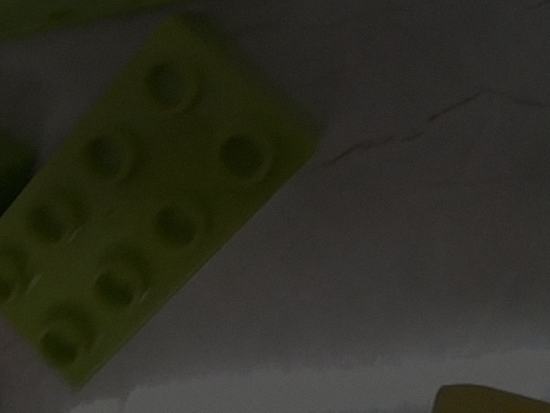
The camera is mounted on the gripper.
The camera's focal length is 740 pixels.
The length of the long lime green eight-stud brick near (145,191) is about 6.5cm.
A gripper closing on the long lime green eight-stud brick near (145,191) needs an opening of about 3.1cm.
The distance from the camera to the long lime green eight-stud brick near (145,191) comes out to 12.3cm.
